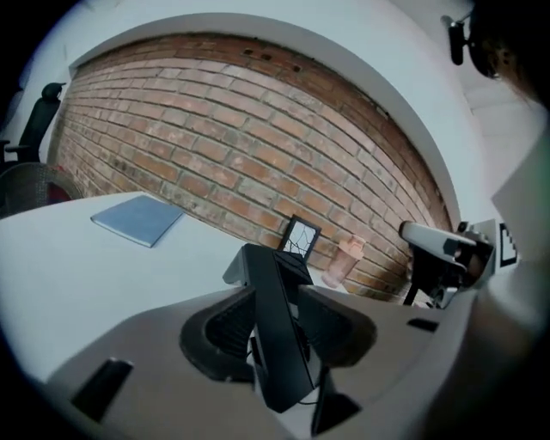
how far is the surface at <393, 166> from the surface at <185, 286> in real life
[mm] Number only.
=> 739
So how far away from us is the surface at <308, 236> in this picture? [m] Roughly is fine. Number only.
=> 0.41
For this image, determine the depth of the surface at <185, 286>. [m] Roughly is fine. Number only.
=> 0.17
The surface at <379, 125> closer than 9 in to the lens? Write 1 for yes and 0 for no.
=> 0
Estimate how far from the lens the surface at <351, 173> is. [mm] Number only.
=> 392
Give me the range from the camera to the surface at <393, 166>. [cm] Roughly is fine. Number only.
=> 40
